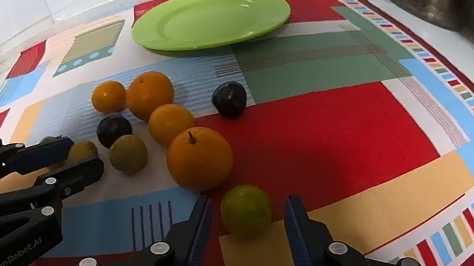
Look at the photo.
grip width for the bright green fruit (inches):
1.1
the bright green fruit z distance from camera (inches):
4.8
